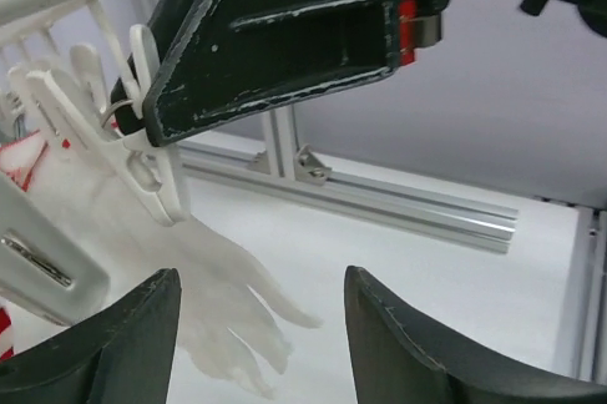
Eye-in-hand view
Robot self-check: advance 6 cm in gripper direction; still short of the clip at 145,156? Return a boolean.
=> false
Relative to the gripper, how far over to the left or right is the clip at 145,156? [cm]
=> 3.8 cm left
